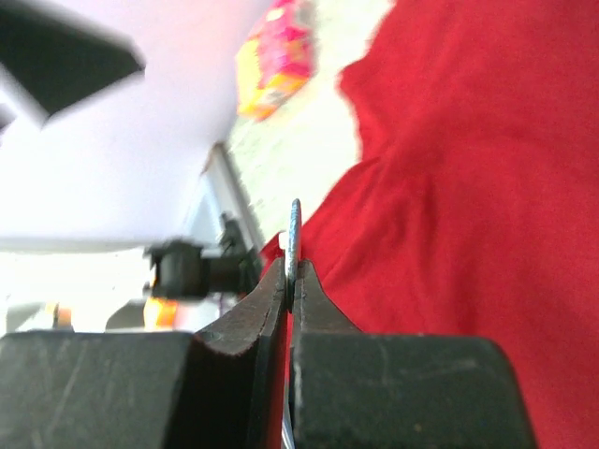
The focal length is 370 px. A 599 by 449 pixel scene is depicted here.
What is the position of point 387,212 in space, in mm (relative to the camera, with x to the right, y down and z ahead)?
(72, -9, 327)

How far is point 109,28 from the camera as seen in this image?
0.533 m

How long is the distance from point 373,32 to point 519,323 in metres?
0.309

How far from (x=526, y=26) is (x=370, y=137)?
0.158m

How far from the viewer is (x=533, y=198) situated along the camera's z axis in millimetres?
240

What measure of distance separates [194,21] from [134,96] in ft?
0.534

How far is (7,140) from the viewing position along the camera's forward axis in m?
0.598

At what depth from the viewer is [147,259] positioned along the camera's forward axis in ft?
1.626

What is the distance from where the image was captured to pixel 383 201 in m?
0.330

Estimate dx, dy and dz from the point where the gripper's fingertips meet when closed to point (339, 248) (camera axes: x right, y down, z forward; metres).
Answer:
(0.041, 0.009, 0.250)

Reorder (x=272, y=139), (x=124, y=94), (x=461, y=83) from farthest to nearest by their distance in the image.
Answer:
(x=124, y=94), (x=272, y=139), (x=461, y=83)

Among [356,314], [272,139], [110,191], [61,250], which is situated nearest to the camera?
[356,314]

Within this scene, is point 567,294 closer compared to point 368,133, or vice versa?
point 567,294

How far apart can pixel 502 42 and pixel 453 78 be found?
1.54 inches

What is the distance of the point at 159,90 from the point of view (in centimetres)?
62.5

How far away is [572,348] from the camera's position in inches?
8.47

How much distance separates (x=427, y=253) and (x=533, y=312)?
3.43 inches

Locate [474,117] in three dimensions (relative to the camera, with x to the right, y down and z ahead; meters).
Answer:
(0.125, -0.079, 0.272)

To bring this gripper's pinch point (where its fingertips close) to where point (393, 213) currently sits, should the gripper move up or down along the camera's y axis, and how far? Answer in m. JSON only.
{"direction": "up", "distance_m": 0.026}

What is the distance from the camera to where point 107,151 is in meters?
0.671

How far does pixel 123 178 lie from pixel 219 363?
0.776 metres

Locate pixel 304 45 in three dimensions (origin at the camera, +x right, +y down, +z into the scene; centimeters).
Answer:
(-0.3, -22.7, 46.8)

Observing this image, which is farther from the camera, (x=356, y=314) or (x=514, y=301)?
(x=356, y=314)

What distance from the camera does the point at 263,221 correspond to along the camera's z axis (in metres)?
0.559

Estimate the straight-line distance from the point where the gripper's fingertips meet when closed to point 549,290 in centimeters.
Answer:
17.8

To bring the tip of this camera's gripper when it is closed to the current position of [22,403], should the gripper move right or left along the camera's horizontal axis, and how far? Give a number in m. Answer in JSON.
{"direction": "left", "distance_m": 0.018}
